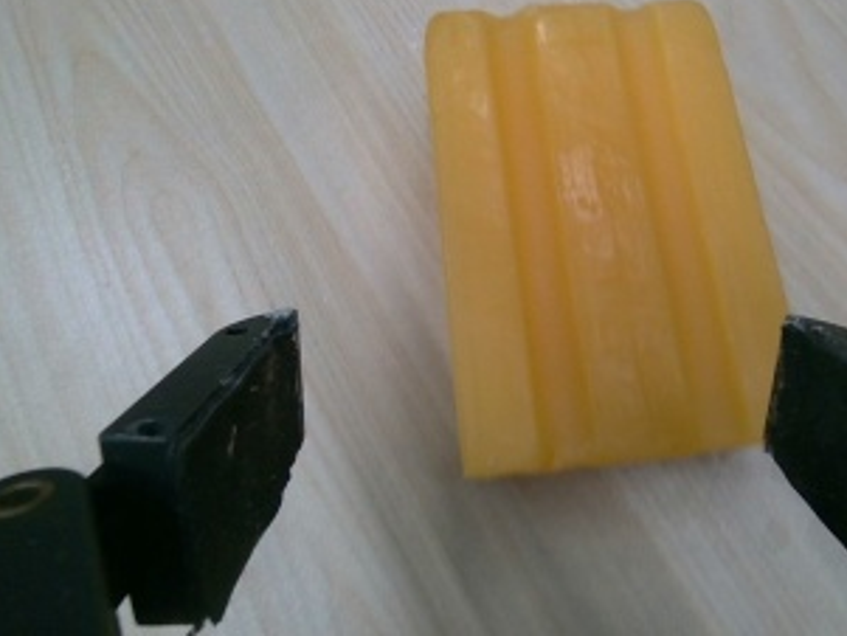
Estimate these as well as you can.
the ridged orange block estimated length	10.5 cm
the ridged orange block_width	7.0 cm
camera range to the ridged orange block	12.9 cm
